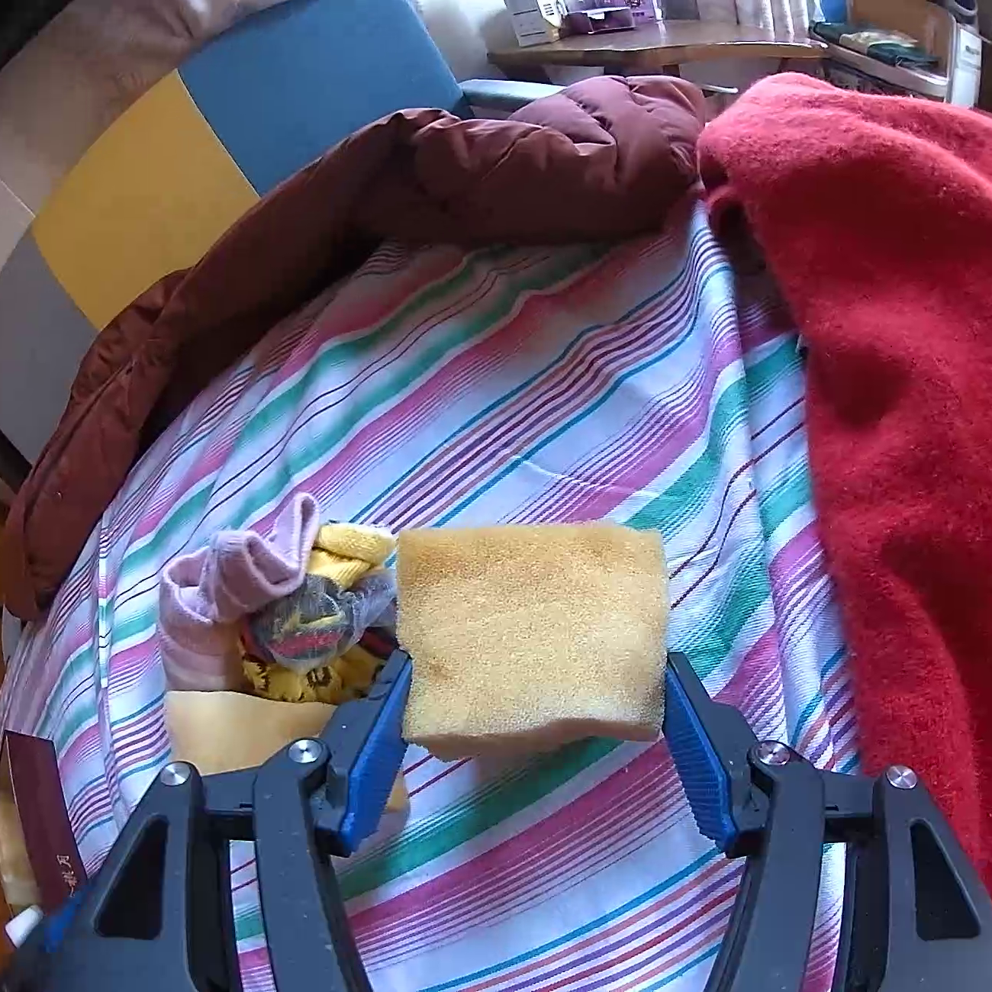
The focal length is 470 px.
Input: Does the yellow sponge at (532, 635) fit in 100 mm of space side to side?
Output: Yes
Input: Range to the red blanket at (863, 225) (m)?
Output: 0.101 m
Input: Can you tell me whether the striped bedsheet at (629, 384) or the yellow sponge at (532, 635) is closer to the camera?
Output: The yellow sponge
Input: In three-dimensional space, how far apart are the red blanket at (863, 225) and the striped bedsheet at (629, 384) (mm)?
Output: 113 mm
